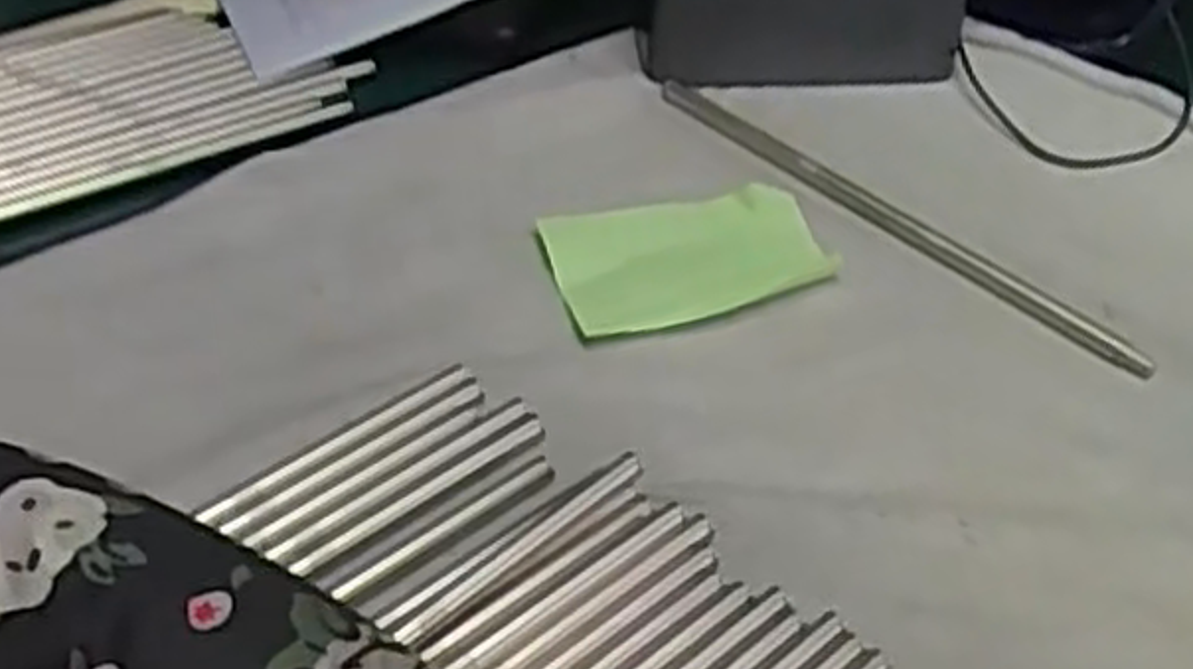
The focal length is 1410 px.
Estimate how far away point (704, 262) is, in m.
0.47
